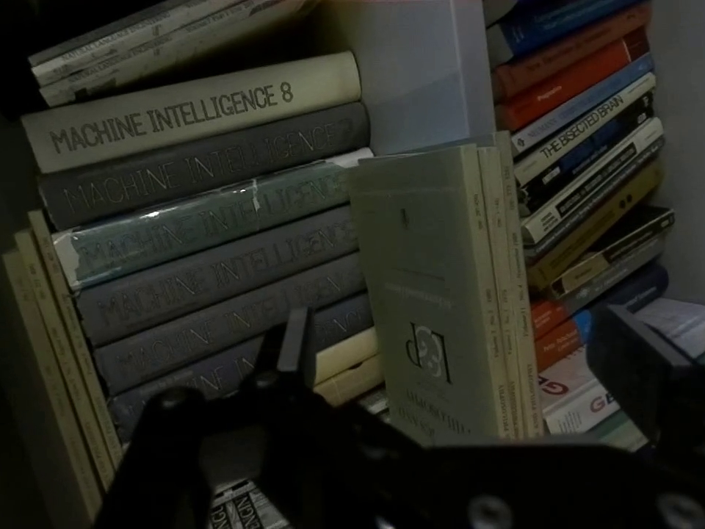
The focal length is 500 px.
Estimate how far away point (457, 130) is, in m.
0.330
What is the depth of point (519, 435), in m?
0.327
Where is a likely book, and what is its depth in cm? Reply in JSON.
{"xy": [135, 302], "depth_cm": 37.2}
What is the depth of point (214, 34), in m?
0.371
